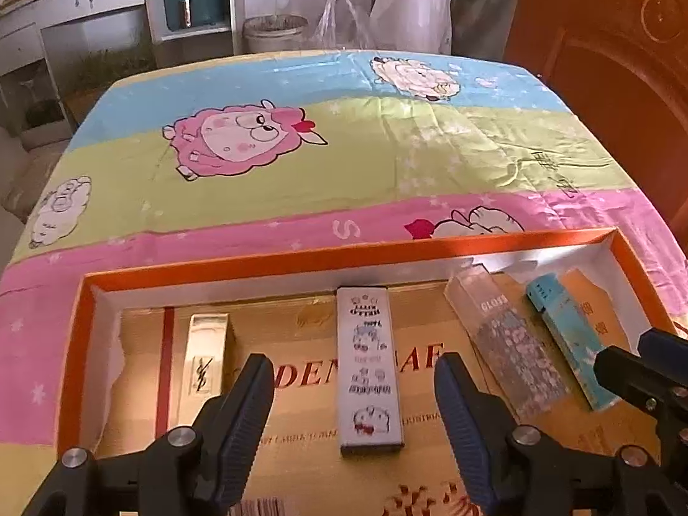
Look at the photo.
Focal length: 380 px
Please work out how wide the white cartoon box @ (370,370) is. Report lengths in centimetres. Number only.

2.5

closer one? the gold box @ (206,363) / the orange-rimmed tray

gold box

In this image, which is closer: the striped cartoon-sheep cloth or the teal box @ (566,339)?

teal box

